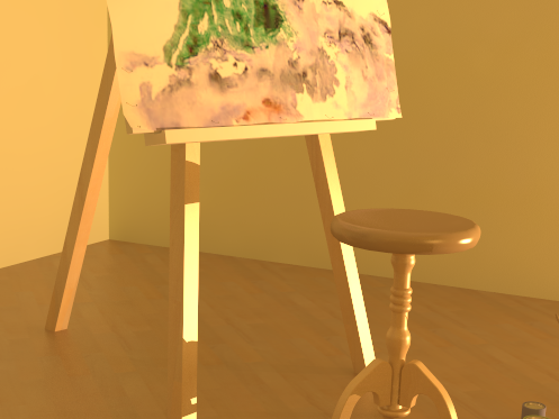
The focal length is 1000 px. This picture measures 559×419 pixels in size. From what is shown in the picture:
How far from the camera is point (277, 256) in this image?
437cm

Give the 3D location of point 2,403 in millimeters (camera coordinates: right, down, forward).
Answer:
(-715, 504, 2583)

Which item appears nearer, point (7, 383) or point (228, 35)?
point (228, 35)

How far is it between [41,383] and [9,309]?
80 cm

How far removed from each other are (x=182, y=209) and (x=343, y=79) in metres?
0.67

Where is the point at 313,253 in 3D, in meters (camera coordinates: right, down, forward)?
(0.15, 0.19, 4.29)

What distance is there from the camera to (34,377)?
2.78 m

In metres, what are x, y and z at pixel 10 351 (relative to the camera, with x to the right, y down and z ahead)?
(-0.81, 0.43, 3.02)

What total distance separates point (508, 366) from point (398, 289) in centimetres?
86

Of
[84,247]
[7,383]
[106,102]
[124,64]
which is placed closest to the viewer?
[124,64]

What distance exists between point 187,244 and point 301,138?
193 centimetres

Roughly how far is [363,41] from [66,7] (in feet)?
6.22

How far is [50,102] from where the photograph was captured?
4.28 m

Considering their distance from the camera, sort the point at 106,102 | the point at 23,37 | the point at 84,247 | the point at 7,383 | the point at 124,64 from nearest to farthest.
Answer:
the point at 124,64 → the point at 7,383 → the point at 106,102 → the point at 84,247 → the point at 23,37

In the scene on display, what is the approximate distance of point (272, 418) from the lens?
253cm

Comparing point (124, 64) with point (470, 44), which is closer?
point (124, 64)

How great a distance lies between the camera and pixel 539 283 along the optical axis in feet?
12.7

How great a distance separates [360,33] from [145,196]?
6.61 feet

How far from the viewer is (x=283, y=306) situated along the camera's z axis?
364 centimetres

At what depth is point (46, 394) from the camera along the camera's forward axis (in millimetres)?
2655

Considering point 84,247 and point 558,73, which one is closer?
point 84,247

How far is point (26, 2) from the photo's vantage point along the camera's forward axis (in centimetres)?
409

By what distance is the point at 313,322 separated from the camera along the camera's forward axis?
11.2 ft
